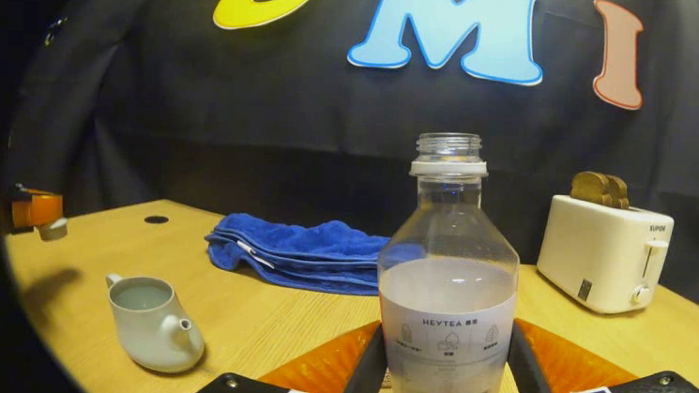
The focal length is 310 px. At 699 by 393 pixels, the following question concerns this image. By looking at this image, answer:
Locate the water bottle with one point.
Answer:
[448,291]

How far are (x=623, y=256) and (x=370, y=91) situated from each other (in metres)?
0.458

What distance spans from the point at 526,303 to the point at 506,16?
21.56 inches

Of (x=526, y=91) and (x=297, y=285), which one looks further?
(x=526, y=91)

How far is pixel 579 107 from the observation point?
38.7cm

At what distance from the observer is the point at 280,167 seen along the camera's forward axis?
21.15 inches

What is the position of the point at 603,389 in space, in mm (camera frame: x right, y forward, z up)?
(66, 45, -66)

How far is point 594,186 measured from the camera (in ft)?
0.967

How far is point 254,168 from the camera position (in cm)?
55.3

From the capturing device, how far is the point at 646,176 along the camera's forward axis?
36.1cm

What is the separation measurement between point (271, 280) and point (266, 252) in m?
0.039

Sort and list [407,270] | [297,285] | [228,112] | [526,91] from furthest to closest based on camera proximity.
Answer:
[228,112]
[526,91]
[297,285]
[407,270]

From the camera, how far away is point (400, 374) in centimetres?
10.5

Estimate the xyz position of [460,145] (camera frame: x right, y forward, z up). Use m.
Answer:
(0.038, 0.100, 0.021)

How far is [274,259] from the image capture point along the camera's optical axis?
35.3 cm

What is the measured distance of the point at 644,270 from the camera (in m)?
0.207

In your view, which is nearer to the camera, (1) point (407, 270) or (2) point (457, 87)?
(1) point (407, 270)

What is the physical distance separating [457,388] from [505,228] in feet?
1.380
